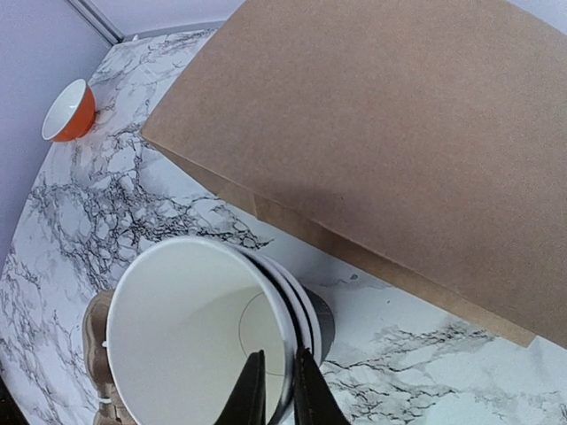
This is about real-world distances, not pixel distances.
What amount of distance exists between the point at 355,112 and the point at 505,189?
0.094 metres

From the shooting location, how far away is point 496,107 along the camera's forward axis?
144mm

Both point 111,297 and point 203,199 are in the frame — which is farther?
point 203,199

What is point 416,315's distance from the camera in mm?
205

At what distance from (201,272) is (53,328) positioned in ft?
1.201

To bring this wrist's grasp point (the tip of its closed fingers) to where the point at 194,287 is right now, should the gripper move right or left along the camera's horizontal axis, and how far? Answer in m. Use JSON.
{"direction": "left", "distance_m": 0.039}

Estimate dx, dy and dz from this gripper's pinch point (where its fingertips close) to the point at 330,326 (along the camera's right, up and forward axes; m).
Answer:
(0.040, -0.036, 0.124)

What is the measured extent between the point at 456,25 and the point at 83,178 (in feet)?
1.601

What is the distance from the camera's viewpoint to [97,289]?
0.316 metres

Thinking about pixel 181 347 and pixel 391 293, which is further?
pixel 391 293

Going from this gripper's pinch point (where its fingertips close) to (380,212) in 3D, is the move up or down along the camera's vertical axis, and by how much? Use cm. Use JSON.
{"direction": "up", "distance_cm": 5.0}

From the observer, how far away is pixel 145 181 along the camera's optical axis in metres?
0.343

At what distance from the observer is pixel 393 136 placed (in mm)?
154

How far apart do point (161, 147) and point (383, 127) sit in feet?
0.437

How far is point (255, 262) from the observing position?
0.111 meters

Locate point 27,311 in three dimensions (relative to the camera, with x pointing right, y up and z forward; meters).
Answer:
(-0.403, -0.164, 0.361)

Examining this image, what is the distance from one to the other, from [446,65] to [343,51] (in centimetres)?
6.9

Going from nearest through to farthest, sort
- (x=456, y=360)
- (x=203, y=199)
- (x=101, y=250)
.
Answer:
1. (x=456, y=360)
2. (x=203, y=199)
3. (x=101, y=250)

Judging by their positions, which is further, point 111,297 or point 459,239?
point 111,297

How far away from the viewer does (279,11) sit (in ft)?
0.656

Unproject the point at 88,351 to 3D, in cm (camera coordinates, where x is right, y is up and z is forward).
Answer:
(-18.6, -14.0, 24.0)

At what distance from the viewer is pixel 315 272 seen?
0.243m

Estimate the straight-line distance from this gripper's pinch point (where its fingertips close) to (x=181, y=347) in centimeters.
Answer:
6.6

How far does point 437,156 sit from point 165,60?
43.6 cm

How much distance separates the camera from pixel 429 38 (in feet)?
0.557

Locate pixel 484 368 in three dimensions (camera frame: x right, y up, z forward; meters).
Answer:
(0.157, -0.119, 0.172)

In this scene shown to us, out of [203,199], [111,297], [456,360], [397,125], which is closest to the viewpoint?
[397,125]
